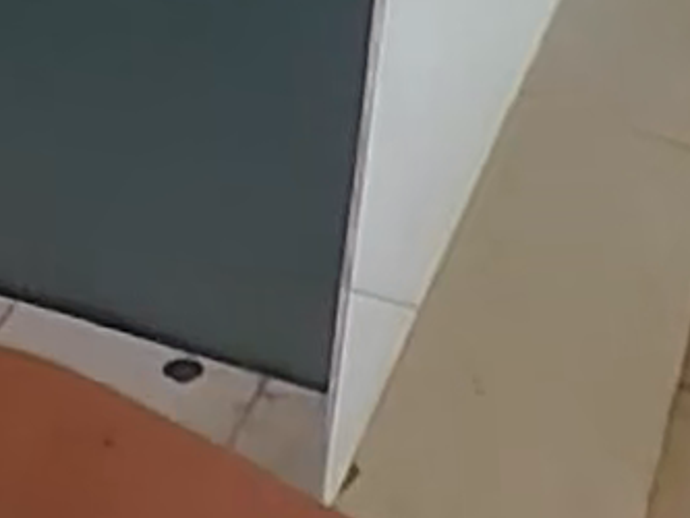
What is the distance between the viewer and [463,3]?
1.250 m

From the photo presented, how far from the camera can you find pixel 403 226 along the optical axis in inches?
55.49

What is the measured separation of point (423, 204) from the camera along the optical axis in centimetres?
140.9

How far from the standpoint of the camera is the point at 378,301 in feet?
4.508

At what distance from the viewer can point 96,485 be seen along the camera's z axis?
30.7 centimetres

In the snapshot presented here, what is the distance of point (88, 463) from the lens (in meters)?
0.310

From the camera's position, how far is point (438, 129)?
1371 millimetres

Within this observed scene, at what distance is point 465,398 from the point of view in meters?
0.613
